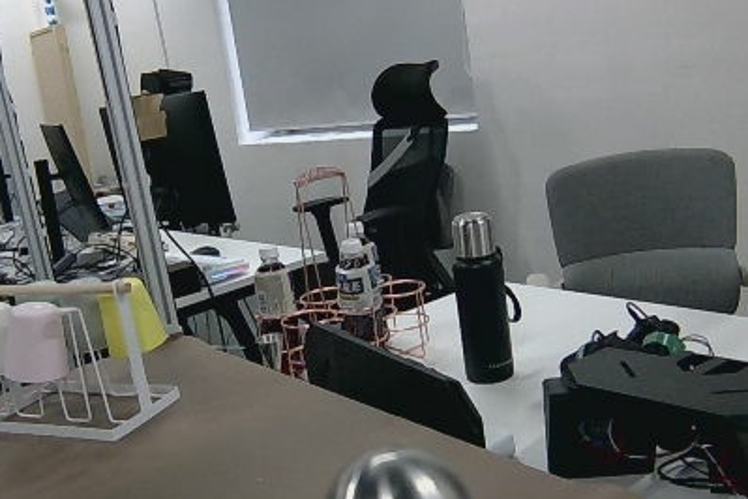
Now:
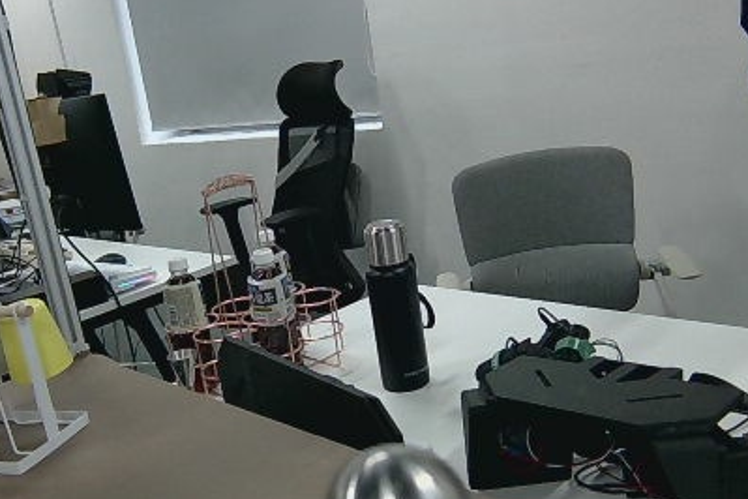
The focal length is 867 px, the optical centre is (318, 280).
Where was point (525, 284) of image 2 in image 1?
[619, 286]
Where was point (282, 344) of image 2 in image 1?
[367, 333]
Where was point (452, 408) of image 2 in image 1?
[536, 400]
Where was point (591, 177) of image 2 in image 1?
[691, 179]
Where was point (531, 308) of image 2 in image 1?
[620, 305]
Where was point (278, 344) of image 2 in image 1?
[364, 333]
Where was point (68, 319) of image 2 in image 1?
[163, 302]
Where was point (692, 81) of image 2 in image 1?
out of view
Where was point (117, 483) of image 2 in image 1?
[204, 452]
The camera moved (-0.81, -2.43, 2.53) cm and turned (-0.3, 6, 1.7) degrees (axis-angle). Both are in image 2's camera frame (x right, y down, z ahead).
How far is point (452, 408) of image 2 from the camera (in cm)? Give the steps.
Same point in image 1: (536, 400)
Lens distortion: small
With the camera's turn undone = (536, 400) rotated by (0.3, -6, -1.7) degrees = (445, 388)
Disparity in y = 388 - 408 = -20 px
Pixels from centre = 388 - 280 = 108 px
Depth = (focal length * move down - pixels from centre * move ahead) / disparity = (867 * (-2.43) - 108 * 2.53) / (-20) = (-2106.81 - 273.24) / (-20) = -2380.05 / (-20) = 119.0 cm
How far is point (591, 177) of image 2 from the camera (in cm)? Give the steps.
Same point in image 1: (691, 179)
Lens distortion: small
With the camera's turn undone = (691, 179) rotated by (0.3, -6, -1.7) degrees = (585, 169)
Disparity in y = 169 - 177 = -8 px, too small to triangulate
Estimated depth ~ 213.3 cm
